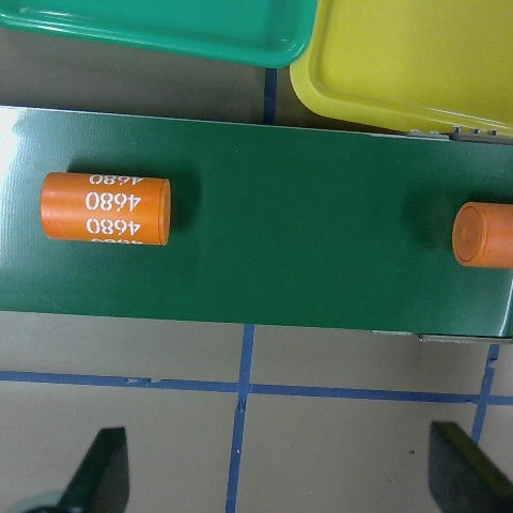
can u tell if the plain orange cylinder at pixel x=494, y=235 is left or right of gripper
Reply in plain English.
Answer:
The plain orange cylinder at pixel x=494, y=235 is positioned to the gripper's right.
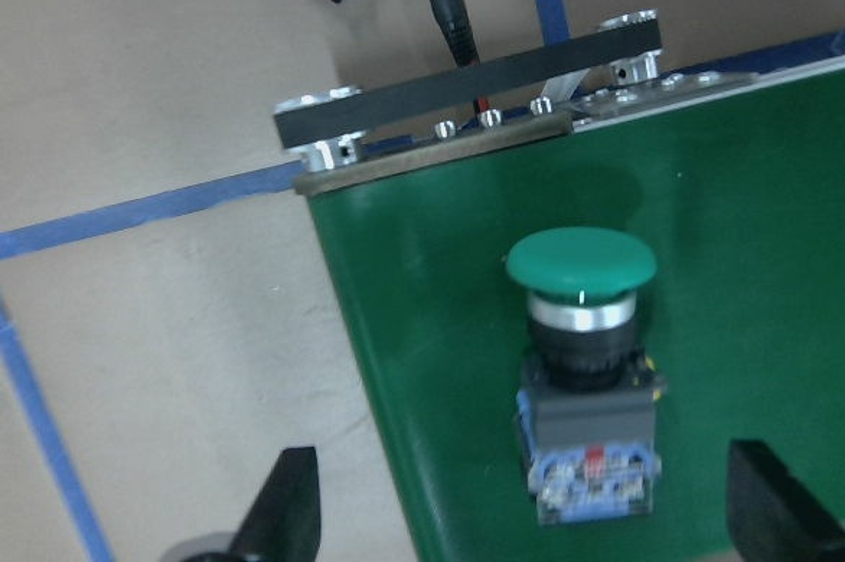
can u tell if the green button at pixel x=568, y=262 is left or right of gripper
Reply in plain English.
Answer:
The green button at pixel x=568, y=262 is positioned to the gripper's right.
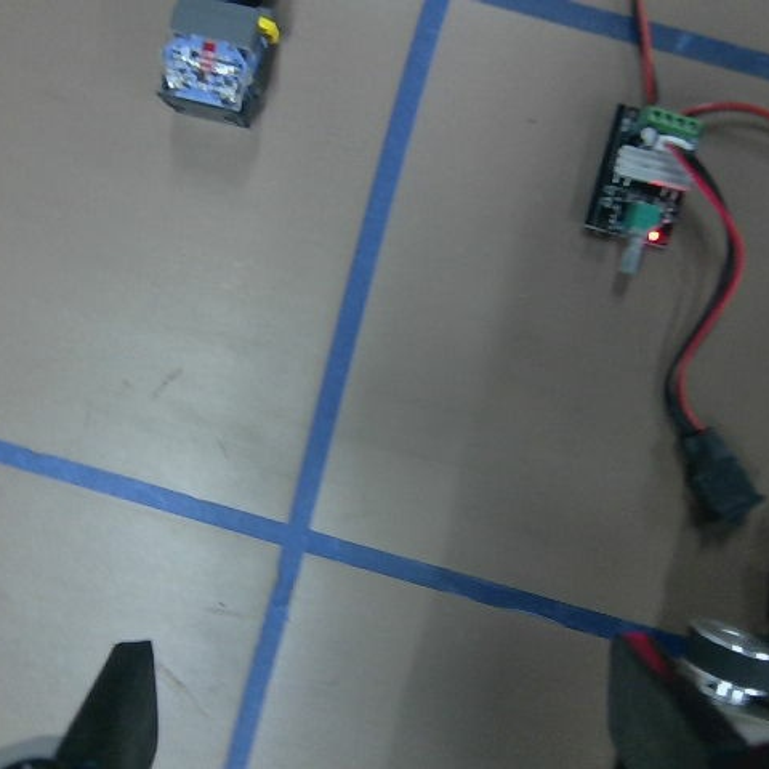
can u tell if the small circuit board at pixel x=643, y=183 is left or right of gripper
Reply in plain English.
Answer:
The small circuit board at pixel x=643, y=183 is positioned to the gripper's right.
